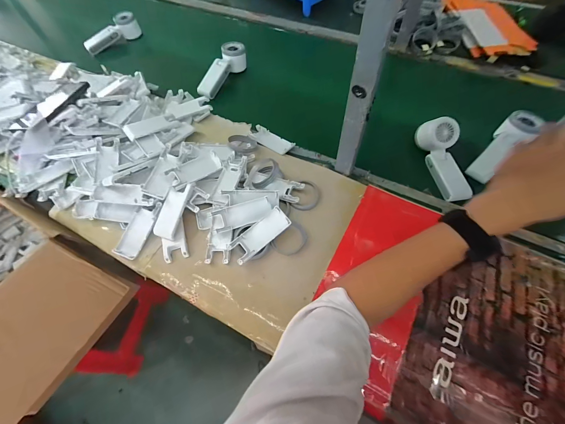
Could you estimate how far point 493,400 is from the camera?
1.045 feet

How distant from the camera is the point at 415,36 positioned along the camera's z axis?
65.9cm

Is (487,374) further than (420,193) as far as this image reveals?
No

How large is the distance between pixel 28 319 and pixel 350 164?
59.2 cm

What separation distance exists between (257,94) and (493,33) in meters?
0.575

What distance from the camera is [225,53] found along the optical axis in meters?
0.643

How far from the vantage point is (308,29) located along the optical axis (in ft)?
2.405

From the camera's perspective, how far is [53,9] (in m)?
1.171

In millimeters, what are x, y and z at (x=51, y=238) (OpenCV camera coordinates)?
(-403, 46, 445)

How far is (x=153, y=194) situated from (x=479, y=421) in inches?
21.77

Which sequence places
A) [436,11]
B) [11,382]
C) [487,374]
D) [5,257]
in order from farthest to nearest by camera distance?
[5,257], [436,11], [11,382], [487,374]

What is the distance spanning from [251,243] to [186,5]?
0.904 m

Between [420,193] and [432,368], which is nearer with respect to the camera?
[432,368]

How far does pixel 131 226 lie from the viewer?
1.454 feet

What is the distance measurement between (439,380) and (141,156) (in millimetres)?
597

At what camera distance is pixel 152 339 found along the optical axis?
0.992 meters

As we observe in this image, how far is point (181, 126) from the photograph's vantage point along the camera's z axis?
530mm

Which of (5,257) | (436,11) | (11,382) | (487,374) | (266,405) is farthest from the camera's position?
(5,257)

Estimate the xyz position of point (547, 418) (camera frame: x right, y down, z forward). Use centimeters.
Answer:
(32.1, 25.0, 30.9)

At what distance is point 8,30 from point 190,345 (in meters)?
1.932

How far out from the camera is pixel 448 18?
2.283ft

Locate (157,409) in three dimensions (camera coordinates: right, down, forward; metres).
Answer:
(-0.456, 0.720, 0.933)

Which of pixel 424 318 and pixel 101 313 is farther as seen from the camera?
pixel 101 313
